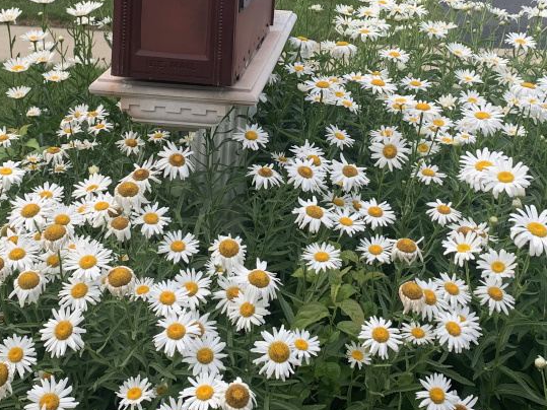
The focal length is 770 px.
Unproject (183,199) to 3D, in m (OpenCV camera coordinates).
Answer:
(-0.32, -0.02, 2.68)

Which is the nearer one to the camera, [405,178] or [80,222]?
[80,222]

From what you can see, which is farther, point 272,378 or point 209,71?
point 209,71

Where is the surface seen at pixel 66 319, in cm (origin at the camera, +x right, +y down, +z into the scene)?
(-53, 29, 191)

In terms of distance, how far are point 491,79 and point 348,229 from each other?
1.90m

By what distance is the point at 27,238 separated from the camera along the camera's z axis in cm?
213

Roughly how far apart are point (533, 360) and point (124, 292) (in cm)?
121

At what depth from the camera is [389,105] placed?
9.79ft

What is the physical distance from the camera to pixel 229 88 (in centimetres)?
266

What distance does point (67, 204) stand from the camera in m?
2.83

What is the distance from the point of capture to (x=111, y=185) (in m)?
2.98

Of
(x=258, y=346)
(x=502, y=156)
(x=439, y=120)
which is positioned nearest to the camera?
(x=258, y=346)

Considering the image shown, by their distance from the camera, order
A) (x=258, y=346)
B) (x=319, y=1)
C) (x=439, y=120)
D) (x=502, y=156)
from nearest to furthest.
1. (x=258, y=346)
2. (x=502, y=156)
3. (x=439, y=120)
4. (x=319, y=1)

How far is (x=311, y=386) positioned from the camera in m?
2.22

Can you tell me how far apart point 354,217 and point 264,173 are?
1.28 ft

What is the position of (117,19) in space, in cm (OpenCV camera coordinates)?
(-53, -63, 258)

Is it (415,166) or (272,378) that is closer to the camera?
(272,378)

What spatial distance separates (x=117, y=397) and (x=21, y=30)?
5.78 meters

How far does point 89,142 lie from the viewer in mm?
3069

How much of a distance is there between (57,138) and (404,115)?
1512mm

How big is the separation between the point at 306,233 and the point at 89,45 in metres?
1.51

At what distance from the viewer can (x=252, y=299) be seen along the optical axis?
2005 mm

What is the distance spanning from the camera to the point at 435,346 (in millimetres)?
2061
